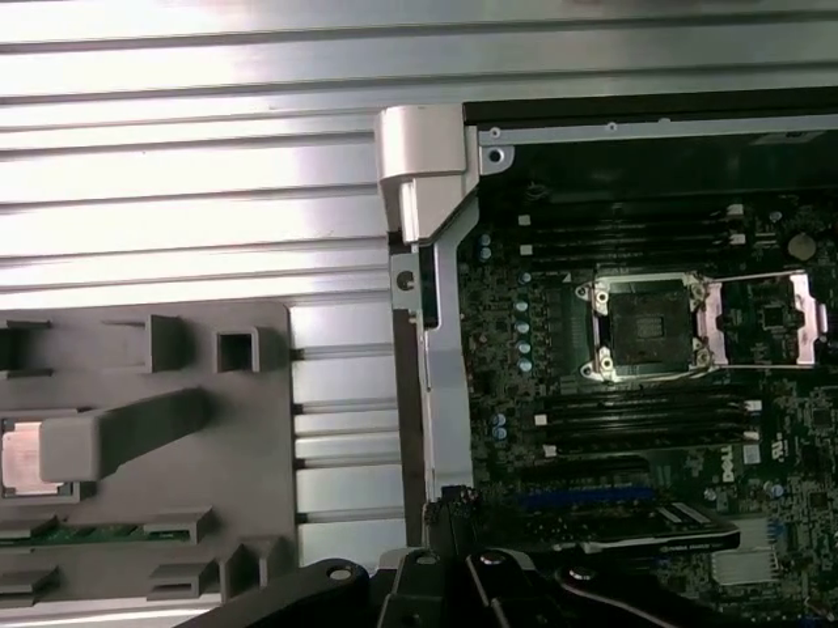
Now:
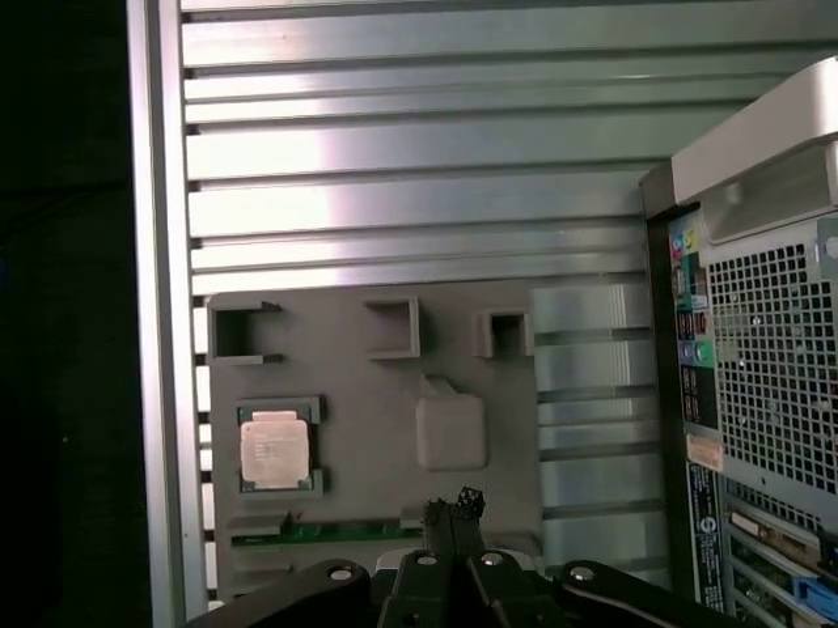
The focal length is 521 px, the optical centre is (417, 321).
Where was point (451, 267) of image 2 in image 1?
[215, 287]
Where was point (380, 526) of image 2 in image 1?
[132, 529]
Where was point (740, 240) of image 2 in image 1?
hidden
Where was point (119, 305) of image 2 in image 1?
hidden
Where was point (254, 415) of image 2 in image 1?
[16, 425]
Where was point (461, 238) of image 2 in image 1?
[225, 259]
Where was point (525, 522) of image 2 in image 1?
[278, 527]
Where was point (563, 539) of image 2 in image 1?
[318, 544]
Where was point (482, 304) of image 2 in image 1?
[240, 321]
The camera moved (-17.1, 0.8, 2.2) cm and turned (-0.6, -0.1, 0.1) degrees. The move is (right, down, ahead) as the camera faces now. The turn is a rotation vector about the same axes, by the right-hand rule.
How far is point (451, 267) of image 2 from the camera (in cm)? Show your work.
In image 1: (215, 287)
Lens distortion: small
With the camera's turn undone = (215, 287) rotated by (0.6, 0.1, -0.1) degrees = (216, 282)
Disparity in x = 216 − 451 = -235 px
Pixels from centre = 216 − 417 = -201 px
Depth = (focal length × move right − pixels from centre × move ahead) / disparity = (521 × (-17.1) − (-201) × 2.2) / (-235) = (-8909.1 − (-442.2)) / (-235) = -8466.9 / (-235) = 36.0 cm
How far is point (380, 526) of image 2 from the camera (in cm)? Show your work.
In image 1: (132, 529)
Lens distortion: small
With the camera's turn undone = (132, 529) rotated by (0.6, 0.1, -0.1) degrees = (135, 523)
Disparity in x = 135 − 380 = -245 px
Pixels from centre = 135 − 417 = -282 px
Depth = (focal length × move right − pixels from centre × move ahead) / disparity = (521 × (-17.1) − (-282) × 2.2) / (-245) = (-8909.1 − (-620.4)) / (-245) = -8288.7 / (-245) = 33.8 cm
